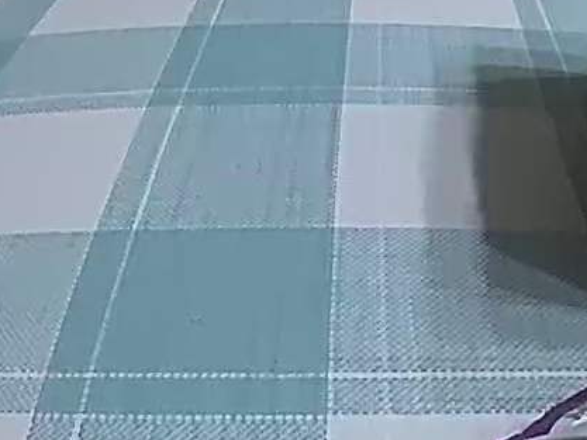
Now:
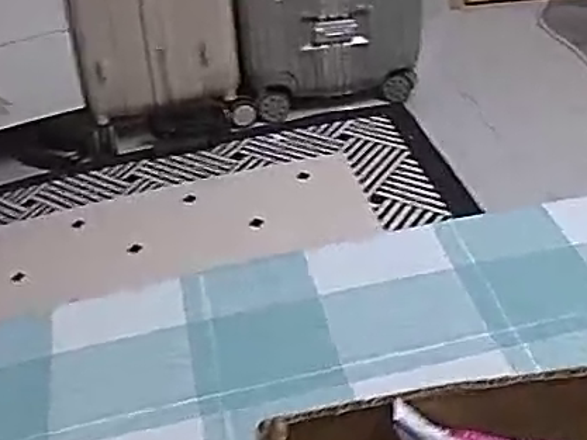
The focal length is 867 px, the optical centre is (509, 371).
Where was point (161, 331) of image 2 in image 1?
out of view
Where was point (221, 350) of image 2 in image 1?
out of view
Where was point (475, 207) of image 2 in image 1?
out of view
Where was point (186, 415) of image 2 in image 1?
out of view
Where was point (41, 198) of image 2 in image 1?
out of view
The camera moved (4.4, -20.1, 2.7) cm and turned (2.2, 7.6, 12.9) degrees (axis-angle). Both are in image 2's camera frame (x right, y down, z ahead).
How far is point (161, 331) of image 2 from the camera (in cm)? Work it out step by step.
Same point in image 1: out of view, so can't triangulate
Depth: about 43.6 cm
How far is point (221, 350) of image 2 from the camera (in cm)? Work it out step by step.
Same point in image 1: out of view, so can't triangulate
Depth: about 42.6 cm
